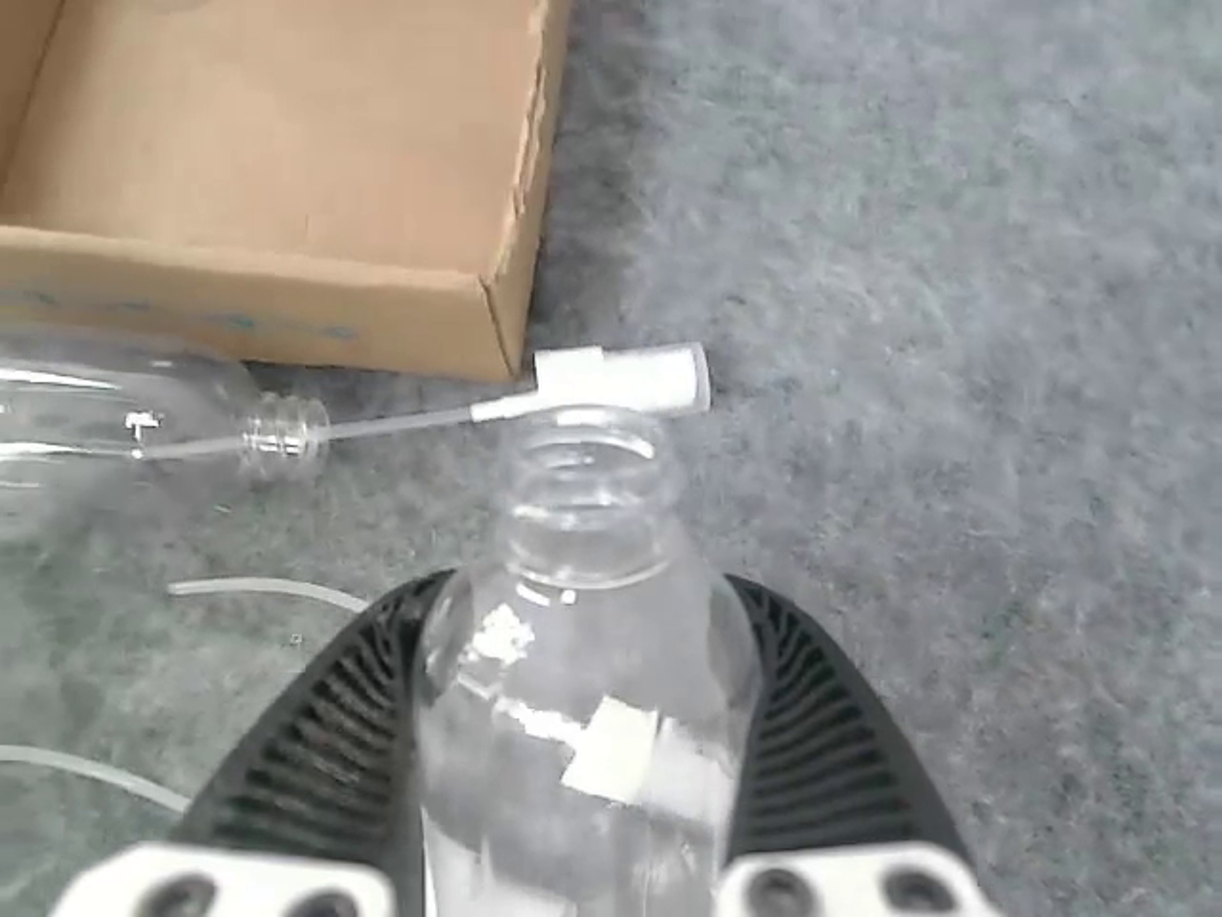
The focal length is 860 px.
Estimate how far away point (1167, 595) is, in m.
0.21
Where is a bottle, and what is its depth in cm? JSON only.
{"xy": [587, 663], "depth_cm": 10.9}
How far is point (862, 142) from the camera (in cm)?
25.0
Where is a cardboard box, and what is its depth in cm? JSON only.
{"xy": [260, 180], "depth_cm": 24.7}
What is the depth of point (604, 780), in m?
0.10
